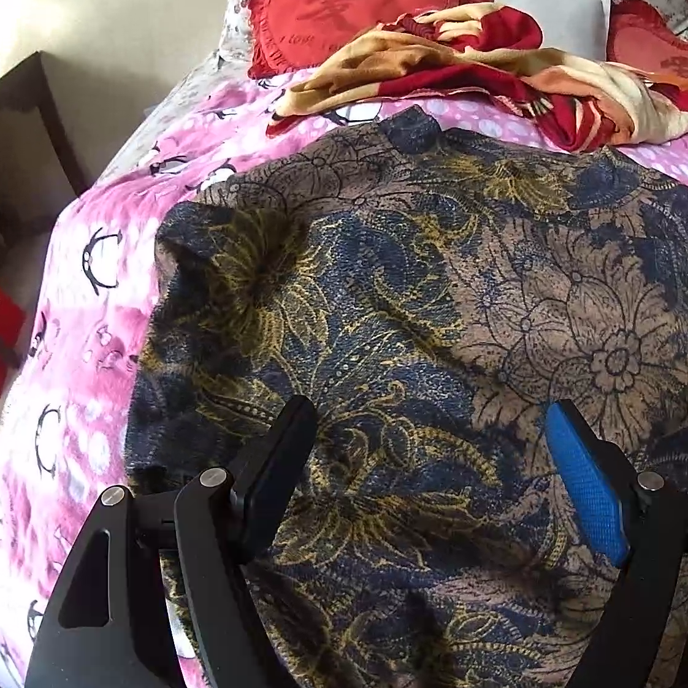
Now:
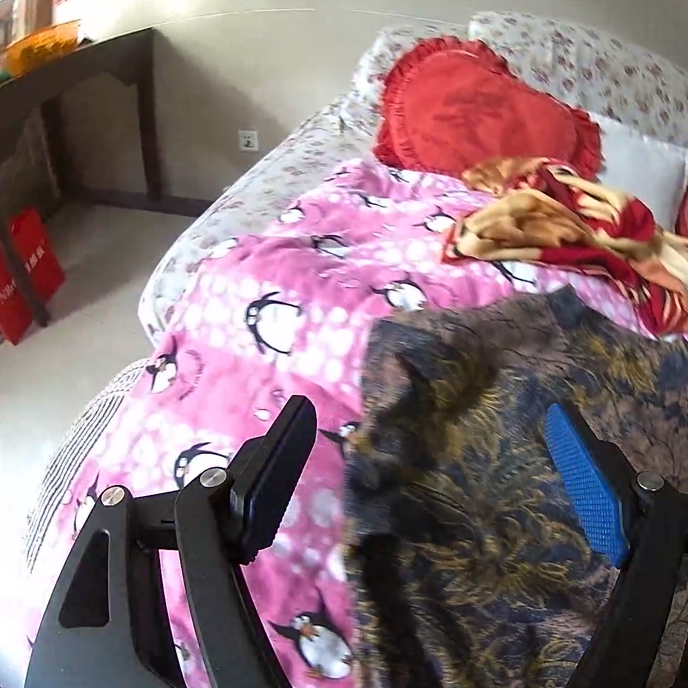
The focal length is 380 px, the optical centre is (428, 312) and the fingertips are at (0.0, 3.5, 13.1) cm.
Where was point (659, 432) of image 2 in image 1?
[587, 266]
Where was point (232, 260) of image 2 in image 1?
[71, 216]
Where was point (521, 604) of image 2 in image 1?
[387, 562]
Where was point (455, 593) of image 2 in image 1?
[283, 548]
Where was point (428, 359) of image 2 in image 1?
[194, 231]
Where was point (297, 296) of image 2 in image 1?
[117, 224]
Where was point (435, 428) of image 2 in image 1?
[242, 320]
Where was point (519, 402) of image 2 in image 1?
[338, 257]
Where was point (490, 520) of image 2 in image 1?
[320, 436]
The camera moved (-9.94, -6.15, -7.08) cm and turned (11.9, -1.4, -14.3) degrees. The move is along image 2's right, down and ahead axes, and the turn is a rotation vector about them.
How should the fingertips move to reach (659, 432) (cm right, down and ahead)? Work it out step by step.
Same point in image 1: (587, 266)
Lens distortion: too large to triangulate
Depth ≈ 25.4 cm
Right of the camera ≈ 18.6 cm
Down from the camera ≈ 9.7 cm
Offset = (right, down, depth) − fingertips = (18.6, 9.7, 25.4) − (0.0, 3.5, 13.1) = (18.6, 6.2, 12.3) cm
If I closed now, would that point be between the fingertips? no
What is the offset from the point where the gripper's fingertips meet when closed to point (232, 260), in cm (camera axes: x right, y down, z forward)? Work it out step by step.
Same point in image 1: (71, 216)
Lens distortion: too large to triangulate
Depth ≈ 30.1 cm
Right of the camera ≈ -17.3 cm
Down from the camera ≈ -4.6 cm
Offset = (right, down, depth) − fingertips = (-17.3, -4.6, 30.1) − (0.0, 3.5, 13.1) = (-17.3, -8.1, 17.0) cm
If I closed now, would that point be between the fingertips? no
